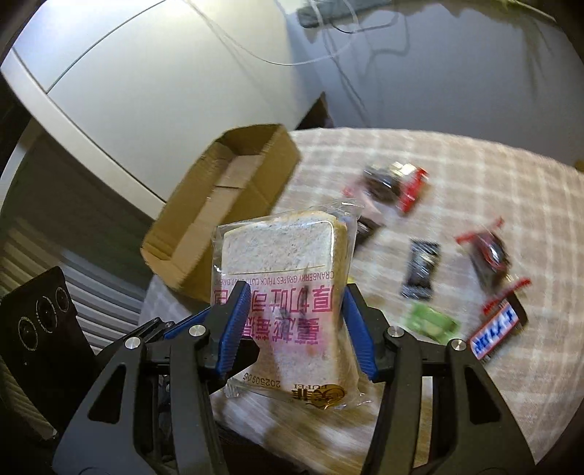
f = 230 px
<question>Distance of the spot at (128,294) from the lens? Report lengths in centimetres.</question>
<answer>I'd say 45.8cm.</answer>
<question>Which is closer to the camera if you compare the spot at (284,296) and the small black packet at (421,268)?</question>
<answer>The spot at (284,296) is in front.</answer>
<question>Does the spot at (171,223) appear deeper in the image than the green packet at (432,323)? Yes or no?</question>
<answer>Yes.</answer>
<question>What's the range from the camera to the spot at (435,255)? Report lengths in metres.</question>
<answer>0.174m, roughly.</answer>
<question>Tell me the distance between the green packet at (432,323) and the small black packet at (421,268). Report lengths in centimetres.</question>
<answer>Just about 5.0cm.</answer>
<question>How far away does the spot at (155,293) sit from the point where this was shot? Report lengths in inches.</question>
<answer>13.3in, roughly.</answer>
